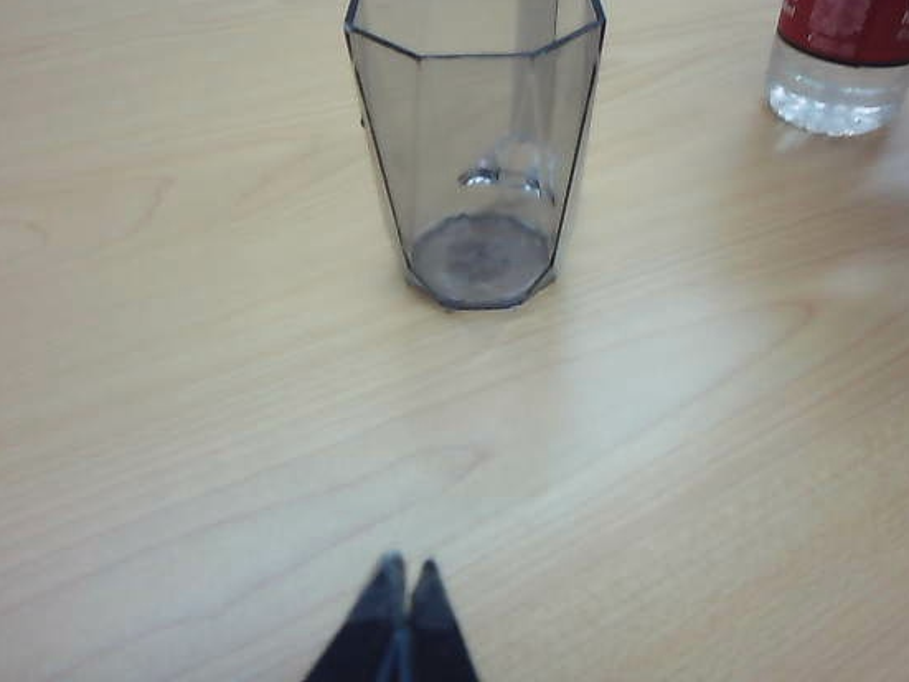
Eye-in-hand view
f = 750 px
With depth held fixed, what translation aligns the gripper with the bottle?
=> right 16.7 cm, up 2.8 cm
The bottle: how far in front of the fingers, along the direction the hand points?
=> 27.5 cm
